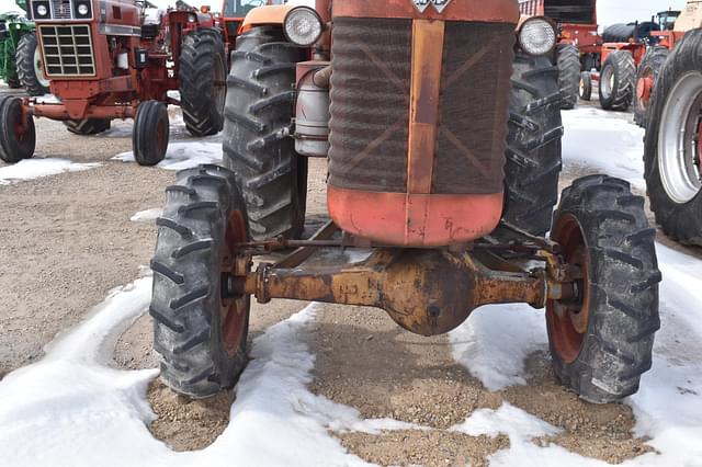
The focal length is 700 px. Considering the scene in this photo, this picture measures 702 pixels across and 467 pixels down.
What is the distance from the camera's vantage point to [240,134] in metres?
4.19

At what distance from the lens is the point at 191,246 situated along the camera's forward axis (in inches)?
106

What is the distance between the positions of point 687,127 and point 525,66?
8.26ft

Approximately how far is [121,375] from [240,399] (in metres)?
0.63

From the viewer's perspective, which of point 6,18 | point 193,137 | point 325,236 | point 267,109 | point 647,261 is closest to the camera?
point 647,261

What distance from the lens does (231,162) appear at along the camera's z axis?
14.2 ft

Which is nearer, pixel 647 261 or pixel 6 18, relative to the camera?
pixel 647 261

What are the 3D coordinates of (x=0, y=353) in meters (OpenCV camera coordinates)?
(-1.72, 0.59, 3.43)

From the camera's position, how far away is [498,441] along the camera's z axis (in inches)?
105

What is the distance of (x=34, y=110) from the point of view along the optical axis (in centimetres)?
812

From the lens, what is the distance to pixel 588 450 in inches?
104

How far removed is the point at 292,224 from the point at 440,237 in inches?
85.0

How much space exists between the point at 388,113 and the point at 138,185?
5309 millimetres

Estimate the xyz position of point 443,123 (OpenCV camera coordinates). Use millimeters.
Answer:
(316, -376, 2387)

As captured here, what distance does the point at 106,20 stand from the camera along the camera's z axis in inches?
334

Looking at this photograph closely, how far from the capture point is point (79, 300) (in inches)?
162

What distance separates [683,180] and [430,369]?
3.47 m

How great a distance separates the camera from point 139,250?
5.04m

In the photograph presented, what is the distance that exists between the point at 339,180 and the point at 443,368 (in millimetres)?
1213

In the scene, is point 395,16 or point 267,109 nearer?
point 395,16

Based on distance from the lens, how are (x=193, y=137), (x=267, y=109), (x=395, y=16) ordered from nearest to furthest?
1. (x=395, y=16)
2. (x=267, y=109)
3. (x=193, y=137)

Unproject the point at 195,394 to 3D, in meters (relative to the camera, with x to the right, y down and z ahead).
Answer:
(-0.62, 0.64, 2.81)
